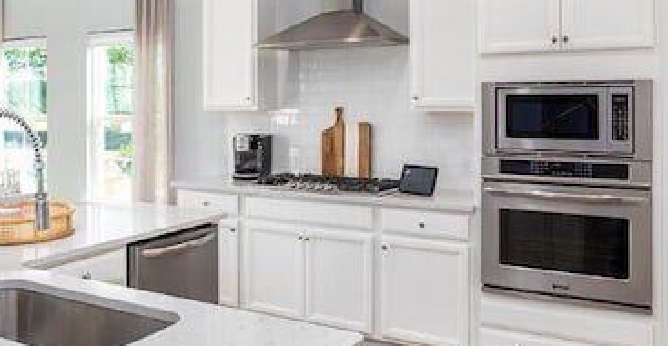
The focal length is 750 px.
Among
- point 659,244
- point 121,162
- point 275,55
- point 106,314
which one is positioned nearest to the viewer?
point 106,314

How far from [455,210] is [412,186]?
0.41 m

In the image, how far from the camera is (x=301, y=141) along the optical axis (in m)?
4.87

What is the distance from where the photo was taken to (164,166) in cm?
531

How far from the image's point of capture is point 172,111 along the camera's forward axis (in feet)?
17.5

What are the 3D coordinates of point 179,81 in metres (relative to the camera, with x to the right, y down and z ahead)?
(-1.12, -0.67, 5.36)

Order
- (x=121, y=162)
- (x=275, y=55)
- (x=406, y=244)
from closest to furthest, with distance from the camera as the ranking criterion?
(x=406, y=244) → (x=275, y=55) → (x=121, y=162)

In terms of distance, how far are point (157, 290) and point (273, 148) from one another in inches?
88.9

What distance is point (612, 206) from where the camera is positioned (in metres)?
3.36

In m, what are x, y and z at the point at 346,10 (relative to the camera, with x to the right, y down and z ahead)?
(0.07, -0.96, 4.40)

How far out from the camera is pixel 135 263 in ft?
8.93

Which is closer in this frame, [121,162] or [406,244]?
[406,244]

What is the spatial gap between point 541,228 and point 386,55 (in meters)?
1.52

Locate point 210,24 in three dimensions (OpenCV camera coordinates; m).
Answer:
(-0.80, -0.96, 4.80)

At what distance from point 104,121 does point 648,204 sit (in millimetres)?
4154

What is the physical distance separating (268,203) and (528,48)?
169 centimetres

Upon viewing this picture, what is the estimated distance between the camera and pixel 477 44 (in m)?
3.67

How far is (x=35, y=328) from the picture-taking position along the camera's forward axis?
6.61ft

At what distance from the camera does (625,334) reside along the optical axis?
338 centimetres

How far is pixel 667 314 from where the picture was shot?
10.8 feet

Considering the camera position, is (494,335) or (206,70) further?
(206,70)

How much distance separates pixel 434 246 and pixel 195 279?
4.38ft

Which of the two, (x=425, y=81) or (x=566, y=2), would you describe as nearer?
(x=566, y=2)
